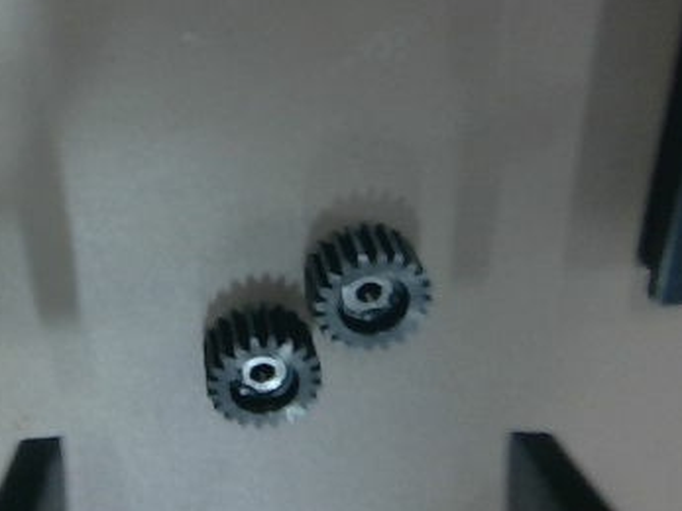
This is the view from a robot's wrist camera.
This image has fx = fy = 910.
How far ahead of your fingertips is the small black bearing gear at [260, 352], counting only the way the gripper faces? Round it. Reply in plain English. The fingertips would draw even with the small black bearing gear at [260, 352] after a forward move of 1 cm.
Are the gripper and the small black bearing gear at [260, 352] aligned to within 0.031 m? Yes.
